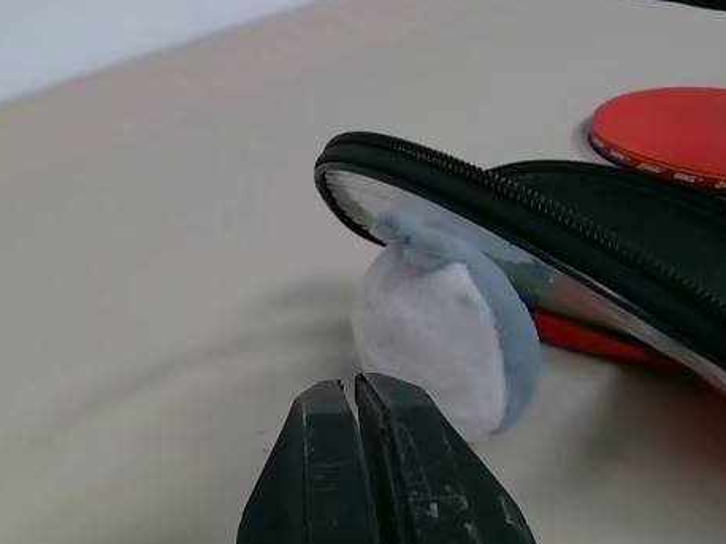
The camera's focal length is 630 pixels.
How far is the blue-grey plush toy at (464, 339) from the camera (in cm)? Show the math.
Real size ≈ 5.7 cm
Edges: (366, 272), (535, 388)
Apparent size = √((535 − 366)² + (388 − 272)²) = 205 px
Distance from the camera = focal length × real size ÷ apparent size = 630 × 5.7 ÷ 205 = 17.5 cm
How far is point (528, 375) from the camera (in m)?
0.171
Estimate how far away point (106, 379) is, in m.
0.232
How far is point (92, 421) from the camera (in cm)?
21.7
